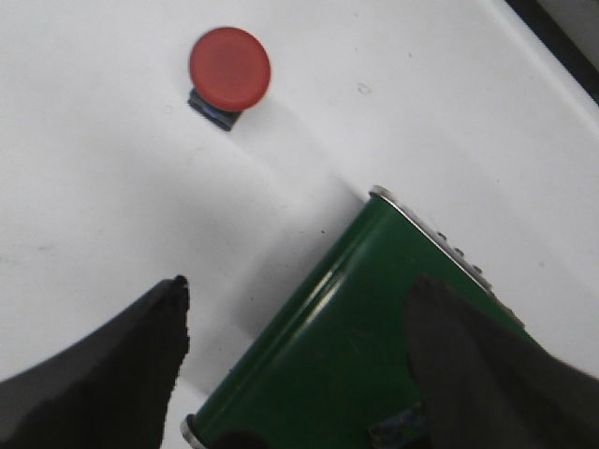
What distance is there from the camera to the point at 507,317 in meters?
0.255

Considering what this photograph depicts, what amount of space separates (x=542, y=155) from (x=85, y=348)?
337mm

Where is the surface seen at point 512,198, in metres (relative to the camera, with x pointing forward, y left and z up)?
(0.333, -0.153, 0.004)

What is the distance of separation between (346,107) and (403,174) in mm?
61

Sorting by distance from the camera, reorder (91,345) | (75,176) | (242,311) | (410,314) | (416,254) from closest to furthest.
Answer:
(91,345), (410,314), (416,254), (75,176), (242,311)

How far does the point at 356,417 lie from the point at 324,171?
0.148 meters

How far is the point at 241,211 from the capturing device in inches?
11.56

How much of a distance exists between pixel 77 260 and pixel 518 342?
0.257 m

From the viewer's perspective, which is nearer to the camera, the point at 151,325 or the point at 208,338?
the point at 151,325

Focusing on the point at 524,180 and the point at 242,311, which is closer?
the point at 242,311

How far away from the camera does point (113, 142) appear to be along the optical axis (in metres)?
0.277

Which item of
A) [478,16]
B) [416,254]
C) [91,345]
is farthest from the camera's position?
[478,16]

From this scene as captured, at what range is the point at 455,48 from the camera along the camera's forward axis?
31.9cm

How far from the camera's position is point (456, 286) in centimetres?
24.7

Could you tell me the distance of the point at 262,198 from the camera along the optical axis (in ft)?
0.971

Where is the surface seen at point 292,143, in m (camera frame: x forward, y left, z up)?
(0.299, 0.005, 0.039)

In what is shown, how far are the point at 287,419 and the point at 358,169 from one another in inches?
6.26

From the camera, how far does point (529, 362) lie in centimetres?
7.7

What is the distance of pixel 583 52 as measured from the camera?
1.077 feet

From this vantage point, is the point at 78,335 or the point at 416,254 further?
the point at 78,335

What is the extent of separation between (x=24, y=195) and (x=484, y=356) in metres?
0.270

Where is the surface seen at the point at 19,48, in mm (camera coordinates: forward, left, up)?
(265, 161, 89)

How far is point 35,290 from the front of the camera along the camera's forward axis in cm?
27.0
